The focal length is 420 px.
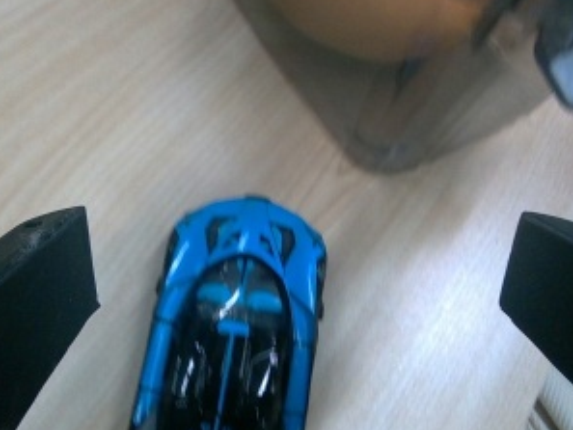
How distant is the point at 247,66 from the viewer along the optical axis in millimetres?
240

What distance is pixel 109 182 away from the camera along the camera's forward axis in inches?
8.05

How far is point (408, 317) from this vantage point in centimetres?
19.3

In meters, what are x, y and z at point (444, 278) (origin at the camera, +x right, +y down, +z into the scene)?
(0.074, 0.030, 0.202)

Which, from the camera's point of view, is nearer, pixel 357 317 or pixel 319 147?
pixel 357 317

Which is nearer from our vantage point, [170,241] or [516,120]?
[170,241]

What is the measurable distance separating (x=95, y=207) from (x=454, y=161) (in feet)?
0.610

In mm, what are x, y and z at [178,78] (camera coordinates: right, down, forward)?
(-62, -78, 233)

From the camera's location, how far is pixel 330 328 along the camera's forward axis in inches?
7.39

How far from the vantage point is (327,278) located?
0.644ft

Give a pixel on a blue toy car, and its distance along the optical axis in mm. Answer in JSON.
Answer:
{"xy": [236, 317], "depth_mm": 160}

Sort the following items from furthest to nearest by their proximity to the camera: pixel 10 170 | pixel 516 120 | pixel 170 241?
pixel 516 120, pixel 10 170, pixel 170 241

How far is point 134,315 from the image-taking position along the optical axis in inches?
7.15

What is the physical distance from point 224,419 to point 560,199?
0.197 m

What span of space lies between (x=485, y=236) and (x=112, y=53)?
22.5 cm

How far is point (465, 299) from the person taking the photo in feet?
0.652

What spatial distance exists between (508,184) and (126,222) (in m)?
0.196

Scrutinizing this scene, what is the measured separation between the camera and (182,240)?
174 millimetres

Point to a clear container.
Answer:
[388,124]
